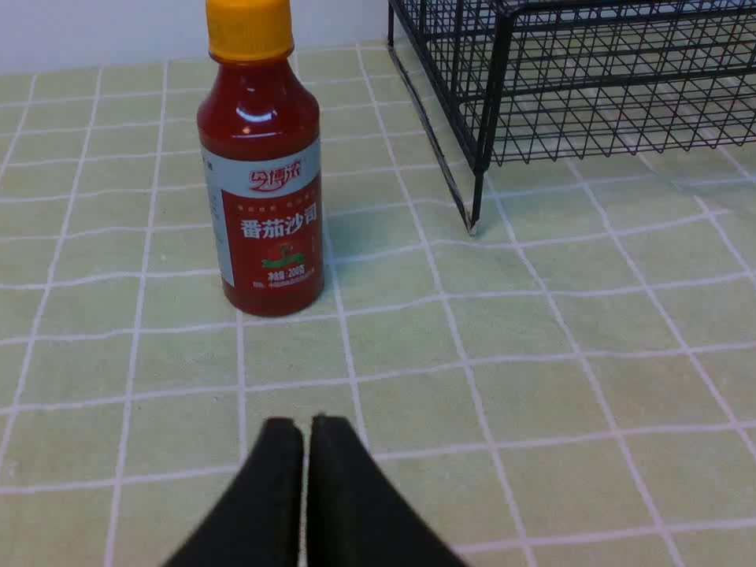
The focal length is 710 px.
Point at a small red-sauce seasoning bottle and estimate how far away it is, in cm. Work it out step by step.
Position in the image: (257, 116)
Endpoints: (203, 159), (320, 155)
Size in pixels = sqrt((320 - 203)**2 + (159 - 155)**2) = 117 px
Physical size ~ 4.8 cm
Distance = focal length * physical size / size in pixels = 710 * 4.8 / 117 = 29.1 cm
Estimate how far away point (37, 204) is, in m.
0.416
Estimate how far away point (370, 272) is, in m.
0.358
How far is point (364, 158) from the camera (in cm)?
43.6
